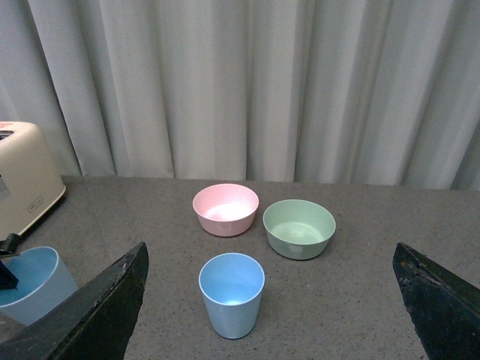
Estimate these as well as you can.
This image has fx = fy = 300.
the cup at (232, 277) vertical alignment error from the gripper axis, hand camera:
24 cm down
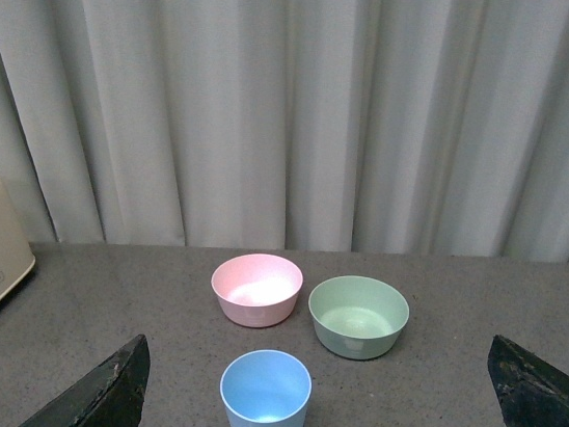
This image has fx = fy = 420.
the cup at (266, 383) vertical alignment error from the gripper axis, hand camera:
24 cm down
